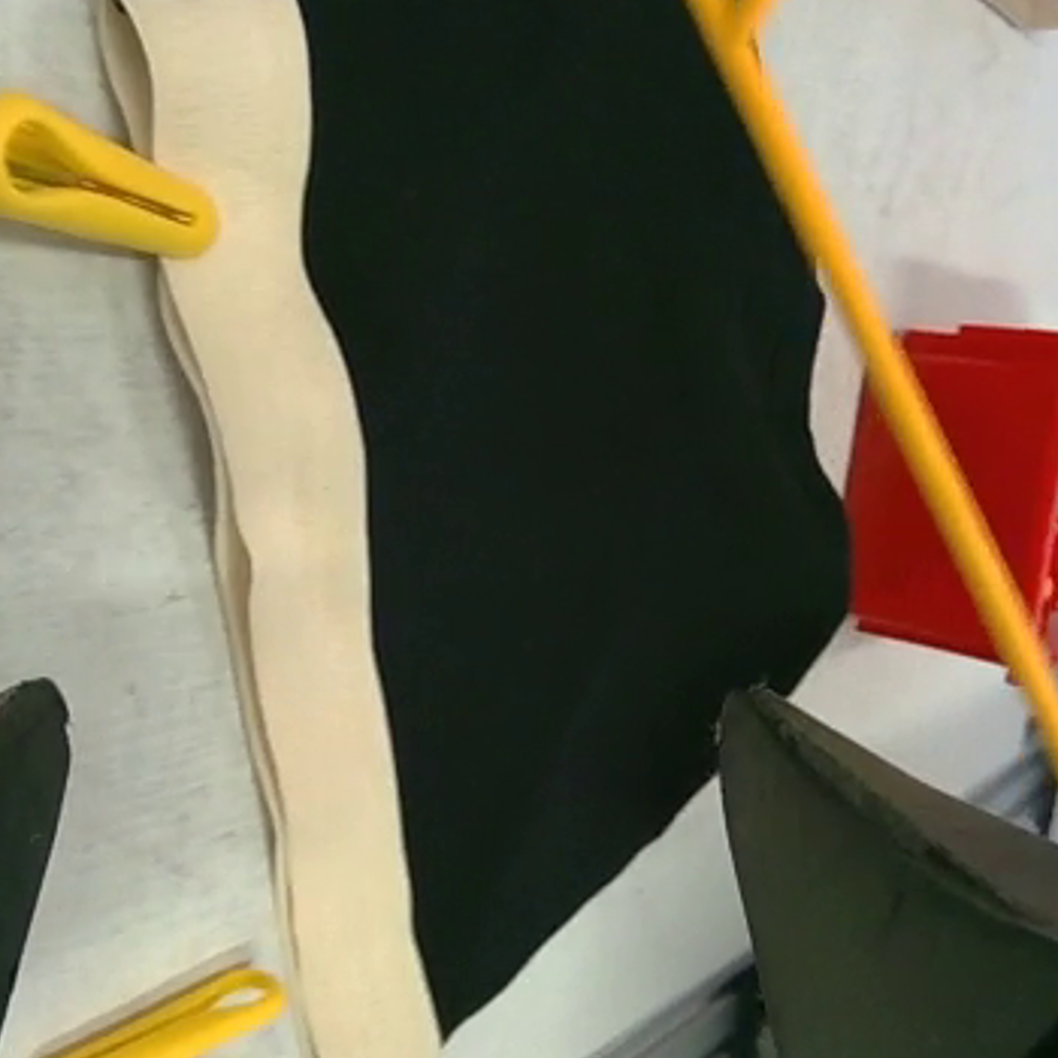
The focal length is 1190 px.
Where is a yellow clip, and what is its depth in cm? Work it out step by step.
Pixel: (37, 167)
Edge pixels: (29, 222), (56, 113)
Apparent span = √((56 - 29)² + (222 - 113)²) = 112 px
True span ≈ 1.6 cm
Distance = focal length × true span / apparent span = 1190 × 1.6 / 112 = 17.0 cm
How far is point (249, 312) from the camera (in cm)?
23.2
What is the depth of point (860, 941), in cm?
10.1
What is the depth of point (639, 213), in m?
0.307
